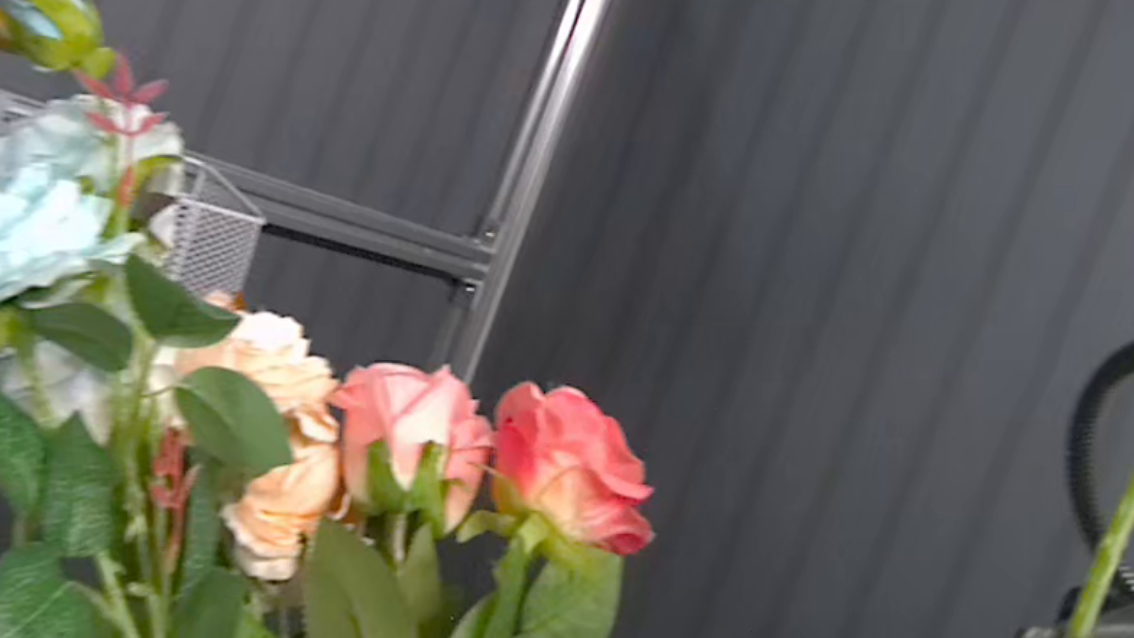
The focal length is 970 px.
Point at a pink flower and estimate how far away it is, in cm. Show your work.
Pixel: (573, 475)
Edges: (495, 464), (643, 474)
Size in pixels = √((643 − 495)² + (474 − 464)²) = 148 px
Actual size ≈ 6.2 cm
Depth = focal length × actual size / size in pixels = 970 × 6.2 / 148 = 40.6 cm
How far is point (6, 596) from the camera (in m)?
0.25
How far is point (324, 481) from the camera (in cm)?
38.3
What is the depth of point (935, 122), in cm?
79.9
